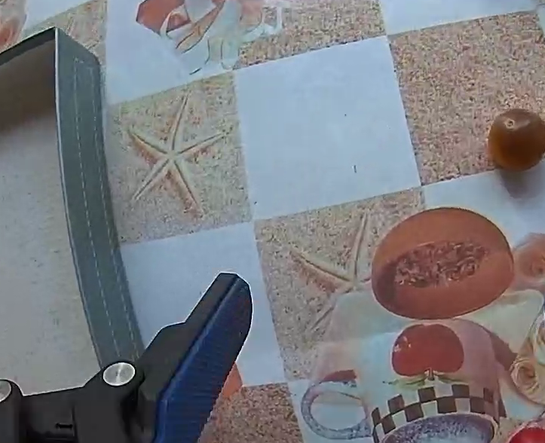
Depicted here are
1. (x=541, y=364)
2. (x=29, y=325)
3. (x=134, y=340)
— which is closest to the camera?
(x=541, y=364)

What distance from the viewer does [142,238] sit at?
196 mm

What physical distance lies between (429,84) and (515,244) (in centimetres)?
7.1

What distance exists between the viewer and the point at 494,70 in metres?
0.160

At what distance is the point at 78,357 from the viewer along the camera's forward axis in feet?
0.651

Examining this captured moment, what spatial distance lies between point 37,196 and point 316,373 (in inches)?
6.03

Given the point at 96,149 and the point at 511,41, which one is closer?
the point at 511,41

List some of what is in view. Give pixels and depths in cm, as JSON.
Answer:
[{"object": "brownish tomato", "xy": [518, 139], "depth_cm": 14.0}, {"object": "grey rectangular tray", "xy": [84, 154], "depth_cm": 18.5}]

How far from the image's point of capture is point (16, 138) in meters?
0.218

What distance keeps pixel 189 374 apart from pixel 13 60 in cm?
18.4

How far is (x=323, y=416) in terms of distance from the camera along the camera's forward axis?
172 mm

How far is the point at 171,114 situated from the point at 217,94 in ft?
0.075

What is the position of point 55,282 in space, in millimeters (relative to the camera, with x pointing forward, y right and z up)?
(204, -105, -31)

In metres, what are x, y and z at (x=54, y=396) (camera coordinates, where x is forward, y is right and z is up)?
(0.080, -0.045, -0.035)

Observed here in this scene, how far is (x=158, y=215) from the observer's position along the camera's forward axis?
7.65 inches

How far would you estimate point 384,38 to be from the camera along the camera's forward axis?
6.81 inches

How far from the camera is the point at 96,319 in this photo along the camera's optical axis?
6.49 inches

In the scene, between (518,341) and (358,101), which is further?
(358,101)
